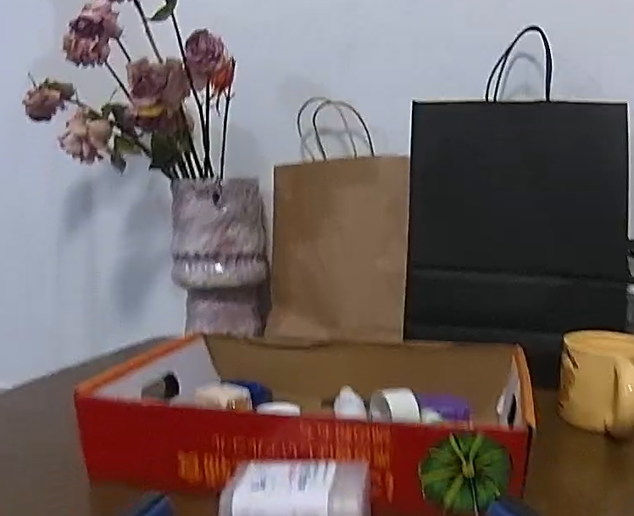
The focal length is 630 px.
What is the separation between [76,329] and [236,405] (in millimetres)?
692

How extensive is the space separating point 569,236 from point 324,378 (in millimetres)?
303

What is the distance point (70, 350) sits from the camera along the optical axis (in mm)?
1112

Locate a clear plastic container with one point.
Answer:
(295,510)

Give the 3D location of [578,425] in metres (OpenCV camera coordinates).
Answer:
(0.243, 0.149, 0.534)

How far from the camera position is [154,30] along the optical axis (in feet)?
3.174

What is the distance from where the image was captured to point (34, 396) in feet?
2.153

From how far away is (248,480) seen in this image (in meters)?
0.354

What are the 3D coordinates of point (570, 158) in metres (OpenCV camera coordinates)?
(0.271, -0.114, 0.639)

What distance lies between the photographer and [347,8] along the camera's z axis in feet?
2.762

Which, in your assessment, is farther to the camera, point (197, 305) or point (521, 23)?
point (197, 305)

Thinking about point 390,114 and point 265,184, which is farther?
point 265,184

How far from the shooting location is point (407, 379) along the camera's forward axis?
59.2cm

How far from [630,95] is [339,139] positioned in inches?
15.38

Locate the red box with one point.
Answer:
[247, 453]

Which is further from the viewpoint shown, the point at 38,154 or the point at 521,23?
the point at 38,154

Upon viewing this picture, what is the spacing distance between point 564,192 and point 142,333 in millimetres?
711

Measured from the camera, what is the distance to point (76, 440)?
1.726 ft

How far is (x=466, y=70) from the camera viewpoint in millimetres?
784
